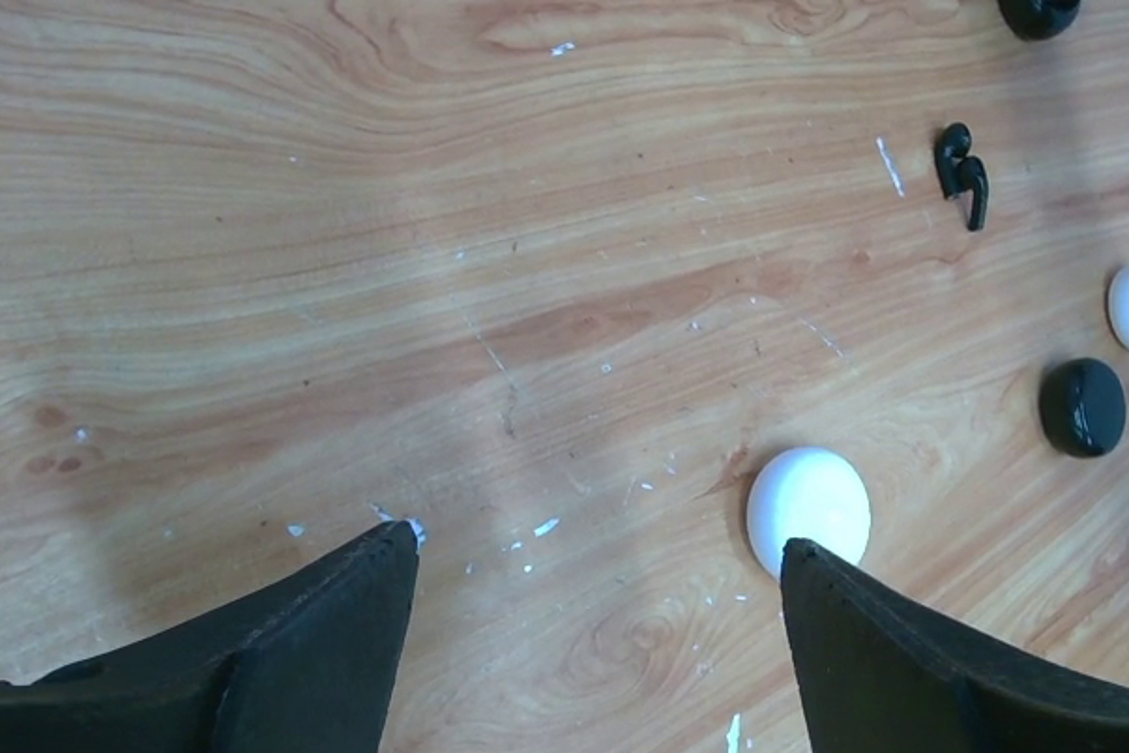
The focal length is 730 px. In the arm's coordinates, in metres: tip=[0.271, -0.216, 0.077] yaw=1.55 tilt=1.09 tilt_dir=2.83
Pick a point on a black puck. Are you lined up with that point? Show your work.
Black puck: at (1081, 401)
Spot straight below the gripper: (478, 547)
Gap right in the image ≈ 0.287 m
Gap up in the image ≈ 0.076 m
Image right, in the arm's axes = (cos(yaw), sin(yaw)) = (cos(1.55), sin(1.55)) = (0.021, 1.000)
Image up, in the arm's axes = (-sin(yaw), cos(yaw)) = (-1.000, 0.021)
Move = gap right × image right + gap up × image up = 0.287 × (0.021, 1.000) + 0.076 × (-1.000, 0.021) = (-0.070, 0.289) m
New position = tip + move = (0.271, -0.216) + (-0.070, 0.289) = (0.201, 0.073) m
Distance to move = √((-0.070)² + 0.289²) = 0.297 m
Lined up (within 0.02 m)? 0.297 ≥ 0.02, so no
